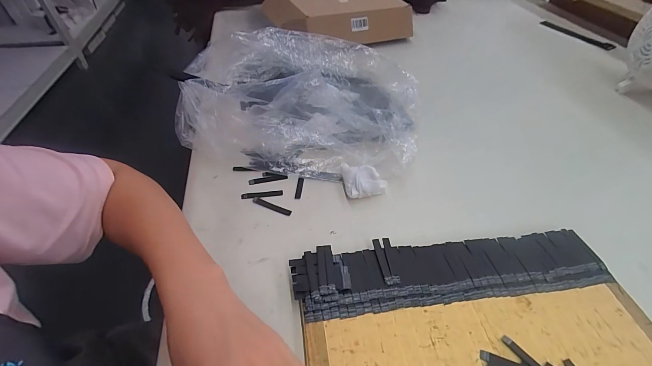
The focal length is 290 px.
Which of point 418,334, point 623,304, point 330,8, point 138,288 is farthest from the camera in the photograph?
point 330,8

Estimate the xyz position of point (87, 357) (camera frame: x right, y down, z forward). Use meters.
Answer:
(-0.274, 0.200, 0.337)

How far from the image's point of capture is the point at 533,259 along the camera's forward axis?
373mm

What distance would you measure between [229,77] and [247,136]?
0.198m

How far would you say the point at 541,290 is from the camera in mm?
349

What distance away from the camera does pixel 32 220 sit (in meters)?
0.247

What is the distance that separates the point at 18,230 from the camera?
0.240 metres

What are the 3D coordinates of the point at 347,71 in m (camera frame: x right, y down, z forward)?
(0.045, -0.232, 0.610)

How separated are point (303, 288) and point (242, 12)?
962mm

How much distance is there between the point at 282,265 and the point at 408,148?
26.9 cm

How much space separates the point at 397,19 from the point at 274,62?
46.1 centimetres

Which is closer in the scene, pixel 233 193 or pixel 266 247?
pixel 266 247

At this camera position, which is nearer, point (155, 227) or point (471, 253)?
point (155, 227)

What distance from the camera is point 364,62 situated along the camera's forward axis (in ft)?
2.016

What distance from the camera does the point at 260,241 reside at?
0.388m

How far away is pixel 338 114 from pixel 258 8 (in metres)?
0.730

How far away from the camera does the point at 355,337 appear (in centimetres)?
29.9

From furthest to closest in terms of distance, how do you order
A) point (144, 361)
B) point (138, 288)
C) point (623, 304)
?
point (138, 288)
point (144, 361)
point (623, 304)

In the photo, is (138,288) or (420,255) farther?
(138,288)

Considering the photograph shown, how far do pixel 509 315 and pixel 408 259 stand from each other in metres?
0.121

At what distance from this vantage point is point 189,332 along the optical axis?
8.65 inches

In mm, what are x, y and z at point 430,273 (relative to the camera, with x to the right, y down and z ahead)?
(124, 108, 348)

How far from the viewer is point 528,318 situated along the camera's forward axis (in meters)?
0.326
